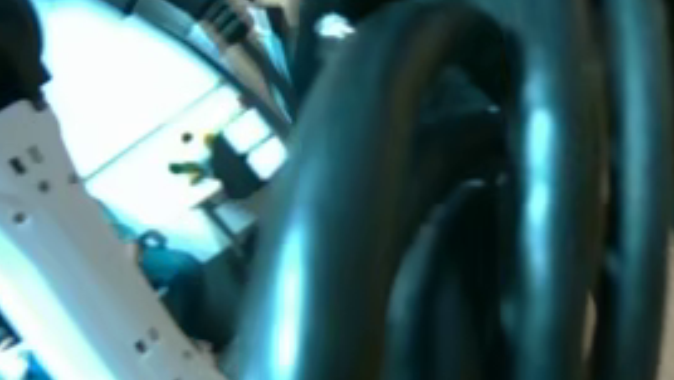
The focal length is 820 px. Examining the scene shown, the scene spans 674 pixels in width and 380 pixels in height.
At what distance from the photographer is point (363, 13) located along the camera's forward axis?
140 millimetres

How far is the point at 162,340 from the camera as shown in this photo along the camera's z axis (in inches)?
17.18

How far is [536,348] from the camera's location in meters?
0.072

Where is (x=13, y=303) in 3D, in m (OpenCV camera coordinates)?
(-0.147, 0.054, 0.411)

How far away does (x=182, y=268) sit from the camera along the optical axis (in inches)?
144.03

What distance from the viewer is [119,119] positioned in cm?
380.7

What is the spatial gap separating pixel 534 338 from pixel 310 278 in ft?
0.086

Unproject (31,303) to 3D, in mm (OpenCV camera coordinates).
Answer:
(-138, 53, 407)

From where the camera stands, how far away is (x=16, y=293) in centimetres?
40.6

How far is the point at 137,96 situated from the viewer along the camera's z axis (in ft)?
12.358

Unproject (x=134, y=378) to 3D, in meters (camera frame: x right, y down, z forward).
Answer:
(-0.097, 0.094, 0.423)

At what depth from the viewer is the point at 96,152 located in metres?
3.851

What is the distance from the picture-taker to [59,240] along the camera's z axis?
40.2 centimetres
